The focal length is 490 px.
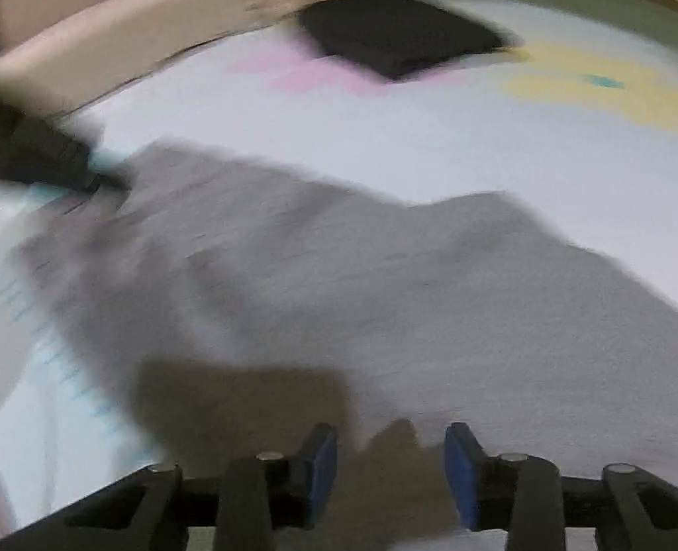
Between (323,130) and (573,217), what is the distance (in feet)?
0.749

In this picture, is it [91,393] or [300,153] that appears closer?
[91,393]

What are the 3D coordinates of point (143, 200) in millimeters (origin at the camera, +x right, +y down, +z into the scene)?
(-160, -64, 378)

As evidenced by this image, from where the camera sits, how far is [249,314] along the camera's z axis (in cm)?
27.8

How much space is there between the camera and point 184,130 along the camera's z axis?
1.535 ft

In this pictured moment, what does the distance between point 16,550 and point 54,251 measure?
345mm

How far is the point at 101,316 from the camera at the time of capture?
0.287m

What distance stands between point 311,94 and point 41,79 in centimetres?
37.9

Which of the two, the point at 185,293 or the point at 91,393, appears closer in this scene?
the point at 91,393

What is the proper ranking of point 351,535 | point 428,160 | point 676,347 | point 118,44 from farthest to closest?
1. point 118,44
2. point 428,160
3. point 676,347
4. point 351,535

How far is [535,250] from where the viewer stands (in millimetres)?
298

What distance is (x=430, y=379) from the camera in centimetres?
24.0

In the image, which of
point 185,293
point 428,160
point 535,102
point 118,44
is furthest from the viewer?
point 118,44

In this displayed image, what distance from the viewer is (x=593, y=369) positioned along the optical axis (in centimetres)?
23.4

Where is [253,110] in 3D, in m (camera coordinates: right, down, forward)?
(-0.089, -0.169, 0.481)

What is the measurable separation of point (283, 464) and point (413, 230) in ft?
0.805

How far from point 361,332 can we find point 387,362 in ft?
0.081

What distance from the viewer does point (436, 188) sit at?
0.353 m

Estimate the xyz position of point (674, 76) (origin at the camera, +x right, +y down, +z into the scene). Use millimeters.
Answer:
(481, -316, 566)

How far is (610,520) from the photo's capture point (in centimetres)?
6.9

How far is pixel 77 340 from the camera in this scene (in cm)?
27.4

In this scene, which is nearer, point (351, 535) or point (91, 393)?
point (351, 535)

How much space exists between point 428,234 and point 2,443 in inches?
11.67
